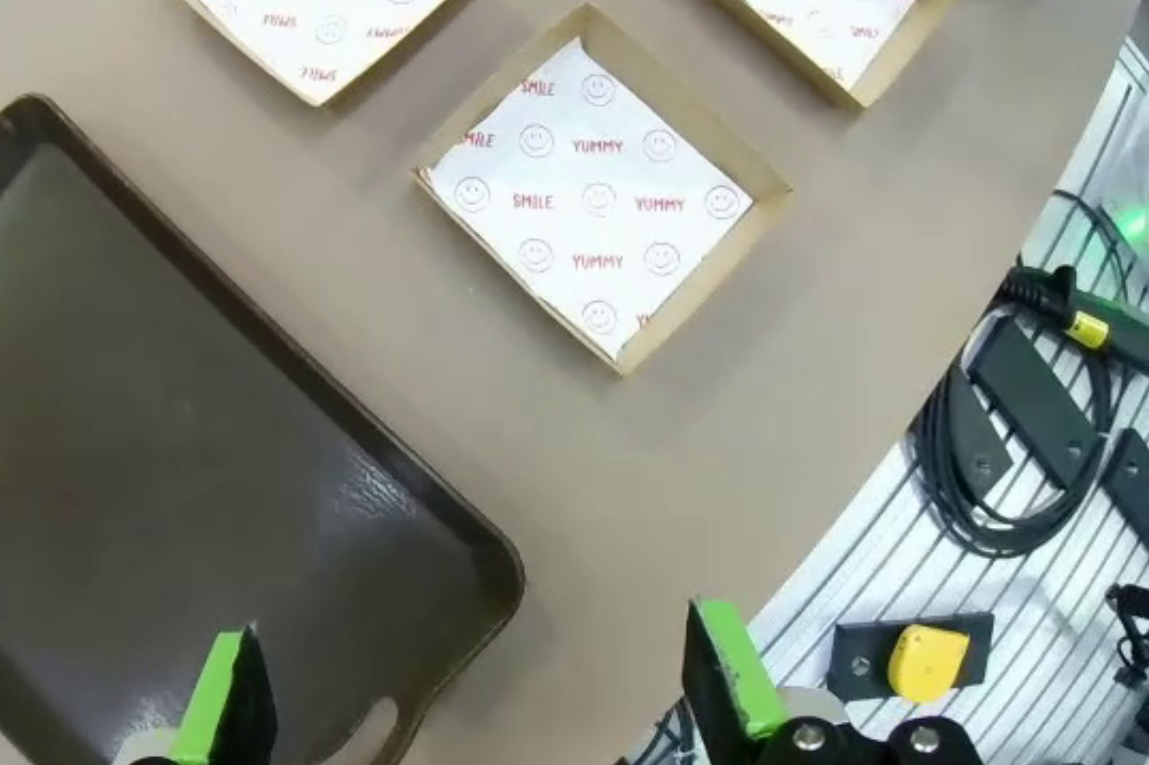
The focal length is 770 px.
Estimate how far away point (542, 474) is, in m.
0.38
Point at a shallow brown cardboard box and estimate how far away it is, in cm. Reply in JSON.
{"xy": [608, 41], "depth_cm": 37.5}
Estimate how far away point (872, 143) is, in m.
0.38
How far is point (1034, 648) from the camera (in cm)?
51.0
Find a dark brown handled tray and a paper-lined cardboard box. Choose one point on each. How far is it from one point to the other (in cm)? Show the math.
Dark brown handled tray: pixel (82, 461), depth ≈ 37.9 cm
Paper-lined cardboard box: pixel (585, 167), depth ≈ 38.4 cm
Offset in the image plane ≈ 30.9 cm
Depth offset = 38.4 - 37.9 = 0.5 cm
Distance = √(offset in the image plane² + depth offset²) = √(30.9² + 0.5²) = 30.9 cm
